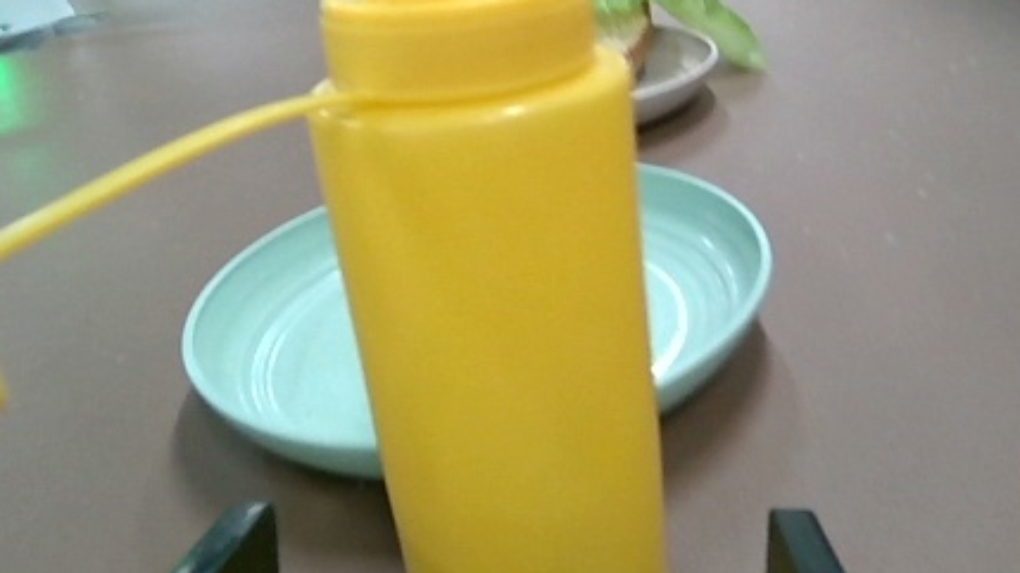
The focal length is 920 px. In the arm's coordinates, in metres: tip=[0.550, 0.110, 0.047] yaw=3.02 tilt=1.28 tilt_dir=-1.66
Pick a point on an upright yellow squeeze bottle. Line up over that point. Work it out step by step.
Upright yellow squeeze bottle: at (490, 341)
Where the gripper would land: (530, 534)
Offset right in the picture ≈ 0.003 m
Offset up in the picture ≈ -0.020 m, after correcting for the viewing angle (in raw pixels, the point is above the landing spot)
Picture right, in the arm's axes = (cos(yaw), sin(yaw)) = (cos(3.02), sin(3.02)) = (-0.993, 0.121)
Picture up, in the arm's axes = (-sin(yaw), cos(yaw)) = (-0.121, -0.993)
Move = offset right × picture right + offset up × picture up = 0.003 × (-0.993, 0.121) + (-0.020) × (-0.121, -0.993) = (-0.001, 0.020) m
Target = tip + move = (0.550, 0.110) + (-0.001, 0.020) = (0.549, 0.130) m
Distance to move = √((-0.001)² + 0.020²) = 0.02002 m
Lined up before the move (within 0.02 m)? 0.02002 ≥ 0.02, so no
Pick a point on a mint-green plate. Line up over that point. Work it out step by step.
Mint-green plate: at (704, 269)
Where the gripper would land: (530, 534)
Offset right in the picture ≈ 0.050 m
Offset up in the picture ≈ 0.167 m
Picture right, in the arm's axes = (cos(yaw), sin(yaw)) = (cos(3.02), sin(3.02)) = (-0.993, 0.121)
Picture up, in the arm's axes = (-sin(yaw), cos(yaw)) = (-0.121, -0.993)
Move = offset right × picture right + offset up × picture up = 0.050 × (-0.993, 0.121) + 0.167 × (-0.121, -0.993) = (-0.070, -0.160) m
Target = tip + move = (0.550, 0.110) + (-0.070, -0.160) = (0.480, -0.050) m
Distance to move = √((-0.070)² + (-0.160)²) = 0.175 m
Lined up before the move (within 0.02 m)? 0.175 ≥ 0.02, so no
